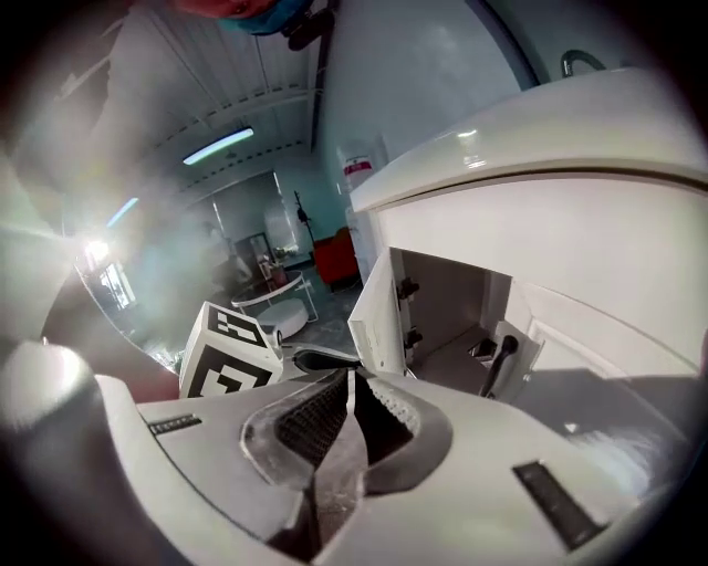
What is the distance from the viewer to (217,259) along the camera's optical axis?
261.0 centimetres

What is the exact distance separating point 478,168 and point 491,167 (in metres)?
0.012

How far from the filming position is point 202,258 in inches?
100.29

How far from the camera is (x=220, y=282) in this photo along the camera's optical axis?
7.874ft

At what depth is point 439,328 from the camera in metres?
0.545

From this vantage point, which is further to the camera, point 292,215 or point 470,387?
point 292,215

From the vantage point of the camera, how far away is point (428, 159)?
0.136 metres

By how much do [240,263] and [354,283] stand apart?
1916mm

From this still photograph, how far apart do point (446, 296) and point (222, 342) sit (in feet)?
1.872

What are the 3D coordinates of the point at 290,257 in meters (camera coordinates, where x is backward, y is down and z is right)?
(-3.819, -0.679, -1.507)

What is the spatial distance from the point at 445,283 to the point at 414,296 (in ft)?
0.414

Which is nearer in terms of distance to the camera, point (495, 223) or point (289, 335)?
point (495, 223)

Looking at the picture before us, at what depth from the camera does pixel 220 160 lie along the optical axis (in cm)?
237.1

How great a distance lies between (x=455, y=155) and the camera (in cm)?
10.8

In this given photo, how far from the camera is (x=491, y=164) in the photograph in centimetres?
8.5

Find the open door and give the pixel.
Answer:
(376,314)

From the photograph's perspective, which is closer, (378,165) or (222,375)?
(222,375)

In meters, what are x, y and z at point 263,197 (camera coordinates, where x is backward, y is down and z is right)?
(-3.272, -2.002, -2.033)
